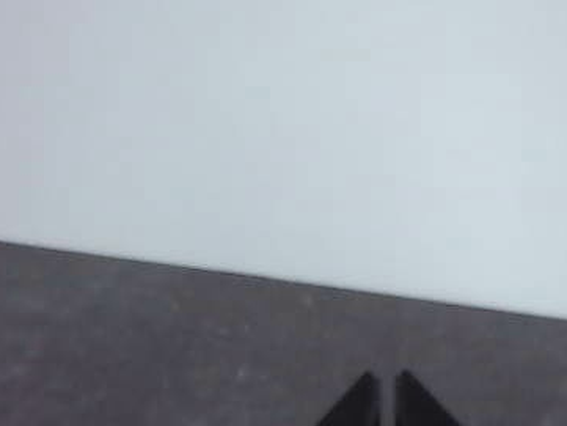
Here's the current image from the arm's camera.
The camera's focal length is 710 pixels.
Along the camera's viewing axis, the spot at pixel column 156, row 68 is 29 in out.
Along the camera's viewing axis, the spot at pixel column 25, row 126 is 30 in out.
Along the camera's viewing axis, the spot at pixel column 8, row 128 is 30 in out.
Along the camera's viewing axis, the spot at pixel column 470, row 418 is 22 in out.
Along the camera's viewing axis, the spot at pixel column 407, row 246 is 29 in out.
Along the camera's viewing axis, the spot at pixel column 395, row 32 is 27 in out.
